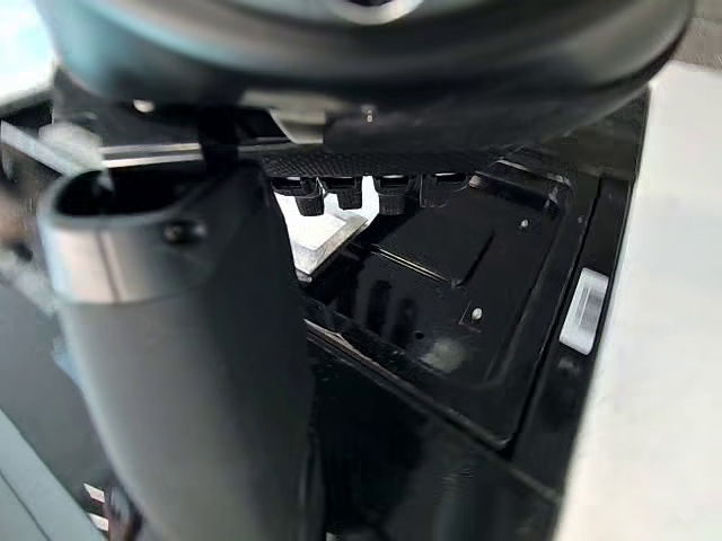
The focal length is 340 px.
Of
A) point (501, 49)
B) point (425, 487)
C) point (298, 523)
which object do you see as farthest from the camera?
point (425, 487)

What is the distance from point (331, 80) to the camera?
0.144 ft

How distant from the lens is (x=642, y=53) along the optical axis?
4.4 cm

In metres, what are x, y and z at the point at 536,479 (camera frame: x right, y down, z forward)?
(0.056, 0.068, 0.114)

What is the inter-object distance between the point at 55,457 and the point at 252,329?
0.426 feet

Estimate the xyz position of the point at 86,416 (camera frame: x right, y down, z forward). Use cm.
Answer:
(-10.5, 5.3, 12.8)

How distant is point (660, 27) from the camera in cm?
4.4

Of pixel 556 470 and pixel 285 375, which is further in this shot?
pixel 556 470

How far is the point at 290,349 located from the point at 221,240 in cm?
2.3

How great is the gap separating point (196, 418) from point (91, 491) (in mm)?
110

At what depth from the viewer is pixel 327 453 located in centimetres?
10.8

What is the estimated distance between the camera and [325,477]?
10.1 centimetres

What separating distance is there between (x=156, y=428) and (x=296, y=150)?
0.159 feet

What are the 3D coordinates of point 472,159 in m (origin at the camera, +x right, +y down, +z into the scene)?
(0.022, -0.024, 0.073)

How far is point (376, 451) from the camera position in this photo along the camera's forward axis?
0.363 feet

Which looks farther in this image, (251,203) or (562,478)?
(562,478)

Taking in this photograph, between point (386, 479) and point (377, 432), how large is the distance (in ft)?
0.046

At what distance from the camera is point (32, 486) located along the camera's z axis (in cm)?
11.7

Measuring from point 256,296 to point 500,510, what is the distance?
105 mm

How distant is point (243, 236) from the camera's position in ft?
0.167

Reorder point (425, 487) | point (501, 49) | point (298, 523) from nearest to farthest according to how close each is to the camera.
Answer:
1. point (501, 49)
2. point (298, 523)
3. point (425, 487)

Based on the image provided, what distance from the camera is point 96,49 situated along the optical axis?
4.2 centimetres
